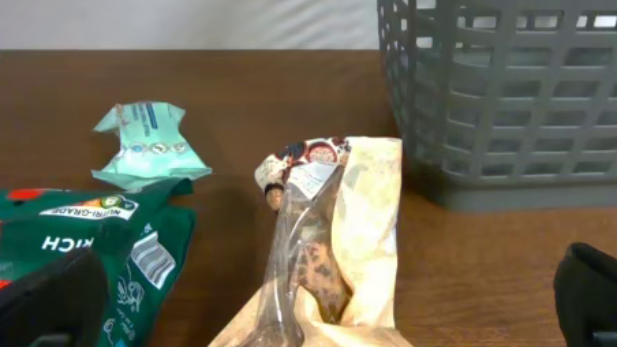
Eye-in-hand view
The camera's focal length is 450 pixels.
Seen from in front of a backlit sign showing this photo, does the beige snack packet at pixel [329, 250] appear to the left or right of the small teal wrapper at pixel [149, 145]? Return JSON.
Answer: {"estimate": "right"}
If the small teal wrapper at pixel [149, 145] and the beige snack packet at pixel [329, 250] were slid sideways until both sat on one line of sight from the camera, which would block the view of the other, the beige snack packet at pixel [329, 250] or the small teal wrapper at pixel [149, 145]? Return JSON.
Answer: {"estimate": "the beige snack packet"}
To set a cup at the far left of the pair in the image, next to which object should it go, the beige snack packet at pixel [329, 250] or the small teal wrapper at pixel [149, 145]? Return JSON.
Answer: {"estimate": "the small teal wrapper"}
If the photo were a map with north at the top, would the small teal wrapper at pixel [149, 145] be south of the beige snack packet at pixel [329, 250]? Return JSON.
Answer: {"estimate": "no"}
